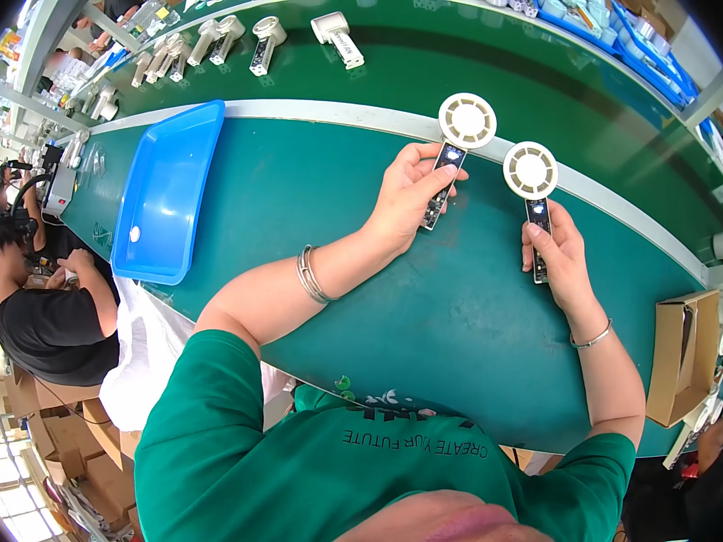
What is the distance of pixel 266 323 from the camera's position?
28.8cm

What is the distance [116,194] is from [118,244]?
0.635 feet

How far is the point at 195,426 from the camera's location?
0.146 m

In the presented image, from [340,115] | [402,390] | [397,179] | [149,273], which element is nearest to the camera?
[397,179]

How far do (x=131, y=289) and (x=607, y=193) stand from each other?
3.003 ft

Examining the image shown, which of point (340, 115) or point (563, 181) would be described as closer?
point (563, 181)

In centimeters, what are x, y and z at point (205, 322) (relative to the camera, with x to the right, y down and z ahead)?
(-17.2, 5.7, 26.8)

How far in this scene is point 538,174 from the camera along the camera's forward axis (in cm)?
22.2

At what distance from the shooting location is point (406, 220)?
26.3 cm

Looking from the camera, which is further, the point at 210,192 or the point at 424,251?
the point at 210,192

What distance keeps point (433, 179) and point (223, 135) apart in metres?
0.384

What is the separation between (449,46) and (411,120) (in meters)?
1.451

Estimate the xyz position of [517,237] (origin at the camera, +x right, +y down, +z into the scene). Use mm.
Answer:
(192, -41, 302)

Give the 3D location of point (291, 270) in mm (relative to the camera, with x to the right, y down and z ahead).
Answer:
(-76, -1, 296)

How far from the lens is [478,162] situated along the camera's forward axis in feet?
1.035

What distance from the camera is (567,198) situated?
0.286m

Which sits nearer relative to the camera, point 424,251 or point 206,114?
point 424,251

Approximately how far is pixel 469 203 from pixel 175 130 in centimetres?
55.8

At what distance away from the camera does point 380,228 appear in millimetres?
273

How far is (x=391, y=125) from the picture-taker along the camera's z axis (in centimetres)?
34.4

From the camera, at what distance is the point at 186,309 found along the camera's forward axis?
1.246ft

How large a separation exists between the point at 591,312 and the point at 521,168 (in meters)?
0.173

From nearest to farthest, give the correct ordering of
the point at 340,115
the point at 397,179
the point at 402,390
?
1. the point at 397,179
2. the point at 402,390
3. the point at 340,115
